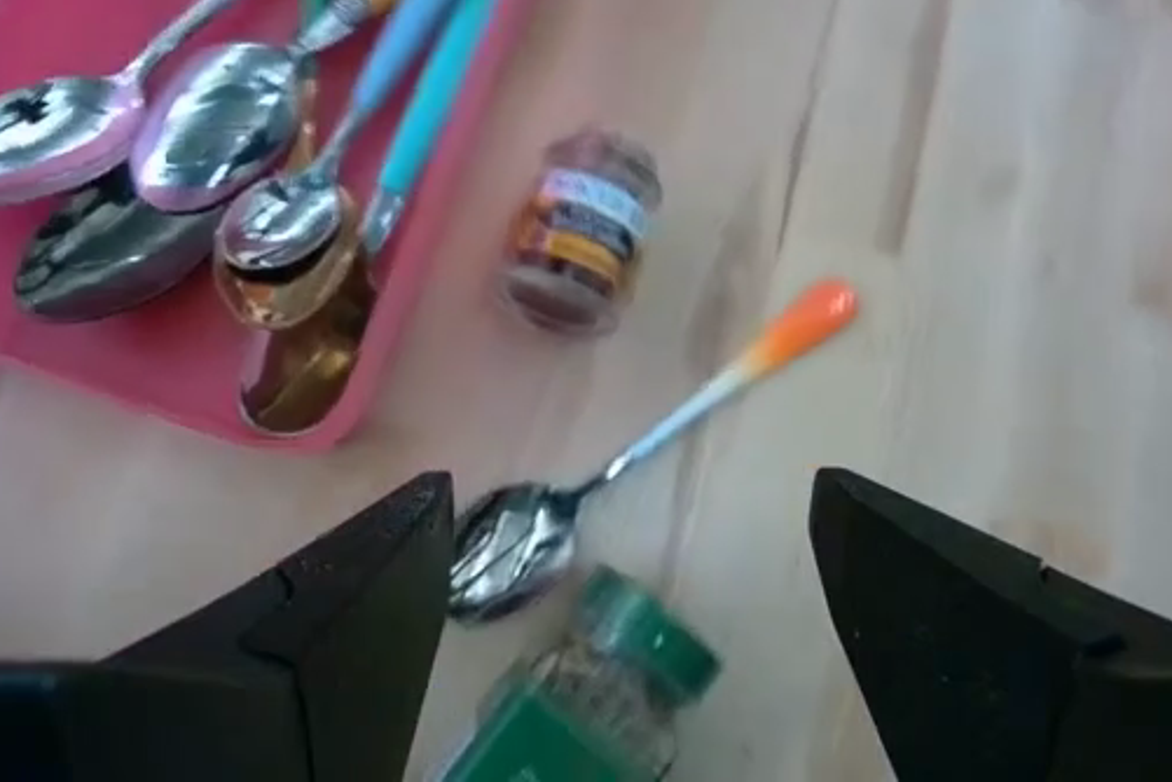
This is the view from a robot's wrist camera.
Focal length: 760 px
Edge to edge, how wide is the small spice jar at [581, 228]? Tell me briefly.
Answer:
The small spice jar at [581, 228] measures 0.036 m across.
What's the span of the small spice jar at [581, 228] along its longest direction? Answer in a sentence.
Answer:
At full length, the small spice jar at [581, 228] measures close to 0.062 m.
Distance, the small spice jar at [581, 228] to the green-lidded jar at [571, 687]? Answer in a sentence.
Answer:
The distance separating the small spice jar at [581, 228] and the green-lidded jar at [571, 687] is roughly 0.121 m.
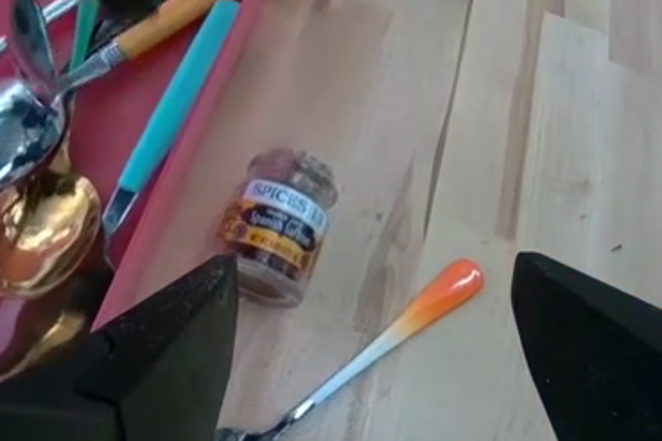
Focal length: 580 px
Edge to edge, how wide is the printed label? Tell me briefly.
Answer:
The printed label measures 0.026 m across.
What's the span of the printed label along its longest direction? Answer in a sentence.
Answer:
At full length, the printed label measures close to 0.036 m.
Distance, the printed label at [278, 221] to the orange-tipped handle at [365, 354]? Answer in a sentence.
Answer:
The distance separating the printed label and the orange-tipped handle is roughly 0.070 m.
